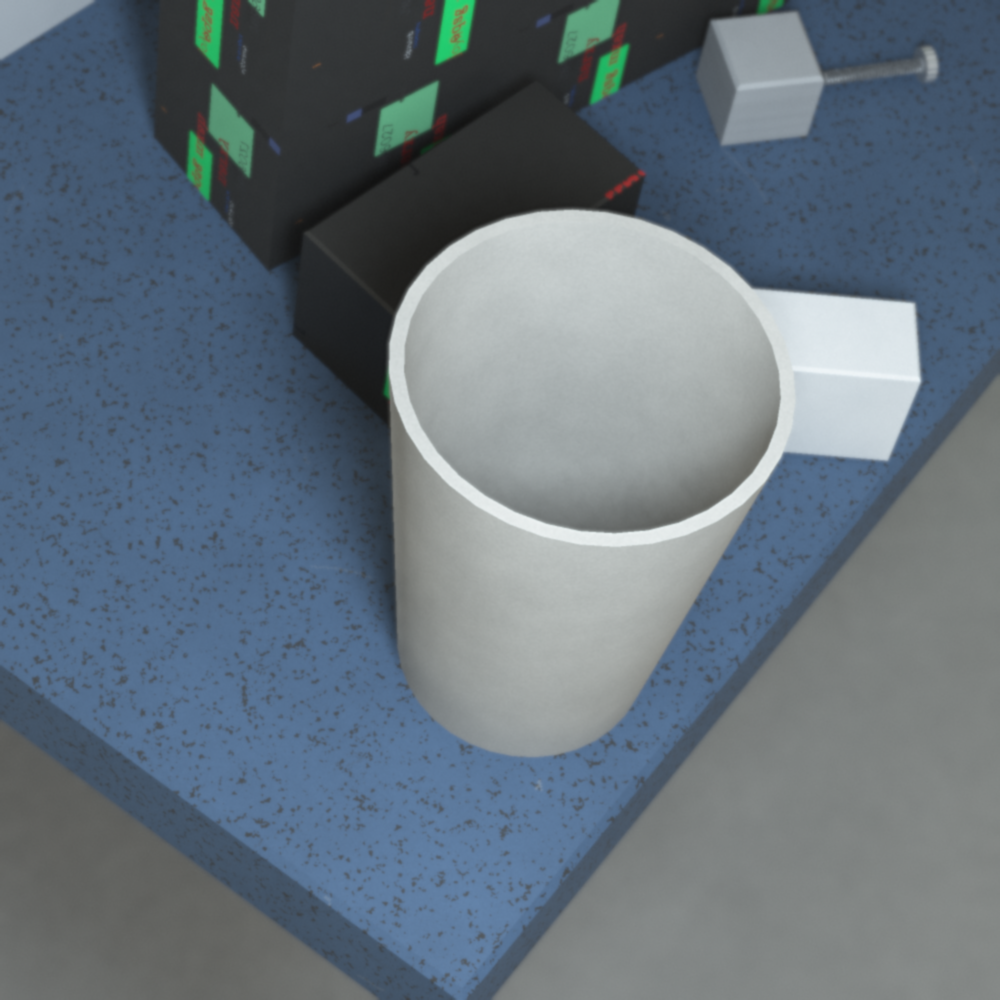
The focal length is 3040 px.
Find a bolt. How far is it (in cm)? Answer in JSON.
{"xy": [916, 65], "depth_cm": 80.1}
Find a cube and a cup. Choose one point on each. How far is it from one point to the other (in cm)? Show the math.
Cube: at (759, 78), depth ≈ 76.8 cm
Cup: at (573, 432), depth ≈ 67.6 cm
Offset across the image ≈ 10.4 cm
Depth offset = 76.8 − 67.6 = 9.2 cm
Distance = √(offset across the image² + depth offset²) = √(10.4² + 9.2²) = 13.9 cm
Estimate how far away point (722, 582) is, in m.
0.71
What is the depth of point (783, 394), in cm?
60.8
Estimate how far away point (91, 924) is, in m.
1.40
